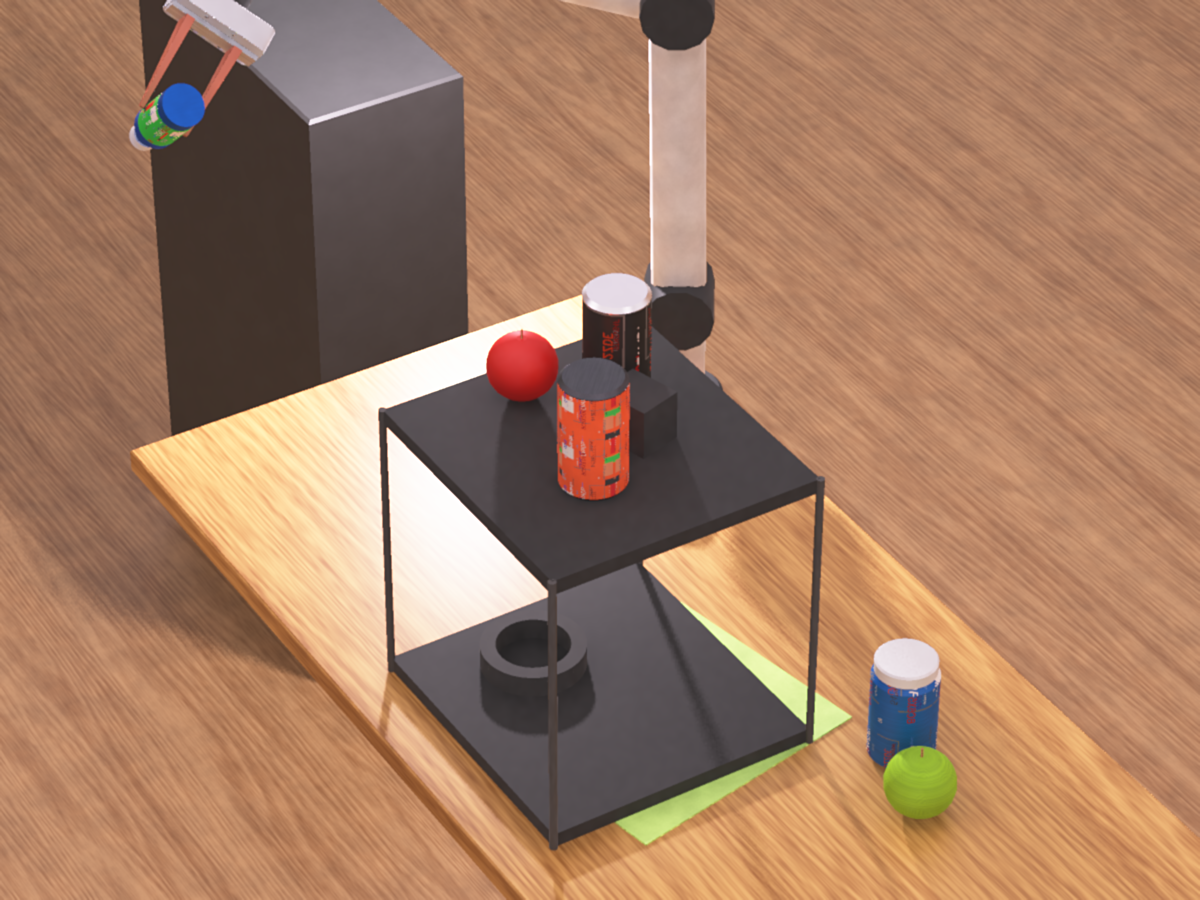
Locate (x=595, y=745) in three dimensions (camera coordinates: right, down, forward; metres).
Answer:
(-0.004, 0.288, 3.950)

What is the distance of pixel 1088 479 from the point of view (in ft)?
19.09

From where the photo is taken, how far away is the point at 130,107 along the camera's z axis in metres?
6.62

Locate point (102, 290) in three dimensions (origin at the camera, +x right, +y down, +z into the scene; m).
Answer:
(-0.761, -0.244, 6.199)

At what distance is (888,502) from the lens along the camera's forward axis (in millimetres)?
5773

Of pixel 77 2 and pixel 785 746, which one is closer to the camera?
pixel 785 746

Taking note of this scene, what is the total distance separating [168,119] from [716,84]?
2.62m

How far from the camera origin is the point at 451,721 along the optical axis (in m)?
3.98

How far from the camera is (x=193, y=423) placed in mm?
5590

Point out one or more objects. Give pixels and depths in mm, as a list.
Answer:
- can (618,321): 3803 mm
- bottle (167,117): 4157 mm

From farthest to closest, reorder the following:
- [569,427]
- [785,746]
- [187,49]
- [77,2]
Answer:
[77,2]
[187,49]
[785,746]
[569,427]

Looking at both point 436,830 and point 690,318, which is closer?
point 690,318

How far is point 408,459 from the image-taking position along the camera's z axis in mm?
4355

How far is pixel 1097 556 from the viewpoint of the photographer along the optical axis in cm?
567.4

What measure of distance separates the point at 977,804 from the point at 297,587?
0.75 meters

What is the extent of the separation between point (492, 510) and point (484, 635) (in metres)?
0.33

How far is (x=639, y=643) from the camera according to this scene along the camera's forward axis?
4.08m

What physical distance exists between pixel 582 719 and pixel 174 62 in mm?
1554
